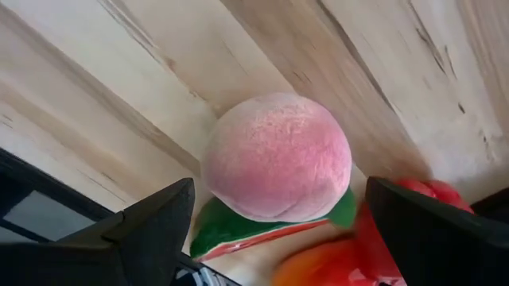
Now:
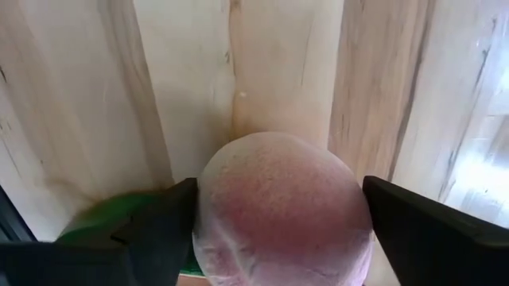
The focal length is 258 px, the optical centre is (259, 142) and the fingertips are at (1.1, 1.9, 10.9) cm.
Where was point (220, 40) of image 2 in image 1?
[181, 88]
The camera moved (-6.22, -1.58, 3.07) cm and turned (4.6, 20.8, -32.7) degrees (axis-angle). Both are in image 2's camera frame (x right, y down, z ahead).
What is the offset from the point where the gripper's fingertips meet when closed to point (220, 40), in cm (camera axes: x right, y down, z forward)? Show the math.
Same point in image 1: (181, 88)
Lens distortion: small
With the camera's turn undone = (181, 88) rotated by (-4.6, -20.8, 32.7) degrees = (116, 34)
Shift in x = 116 - 220 = -104 px
Pixels from centre = 116 - 259 = -143 px
Depth = (focal length * move right - pixels from centre * move ahead) / shift = (258 * (-6.22) - (-143) * 3.07) / (-104) = (-1604.76 - (-439.01)) / (-104) = -1165.75 / (-104) = 11.2 cm
Right of the camera = (x - centre x) * depth / focal length = (220 - 259) * 11.2 / 258 = -1.7 cm
Down from the camera = (y - centre y) * depth / focal length = (40 - 142) * 11.2 / 258 = -4.4 cm
From the fingertips = (right, down, depth) - fingertips = (-1.7, -4.4, 11.2) - (1.1, 1.9, 10.9) = (-2.8, -6.3, 0.3) cm
Between the fingers? no
